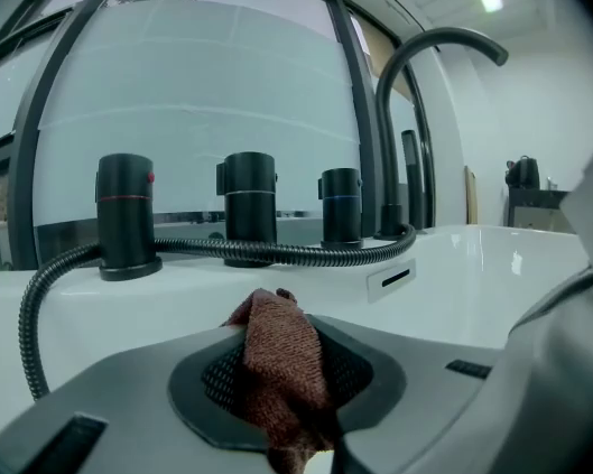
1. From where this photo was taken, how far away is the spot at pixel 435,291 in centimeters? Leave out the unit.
23.3
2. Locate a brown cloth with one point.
281,377
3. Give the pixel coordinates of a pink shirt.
not in this picture
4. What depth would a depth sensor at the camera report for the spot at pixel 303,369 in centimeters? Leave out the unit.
6.3
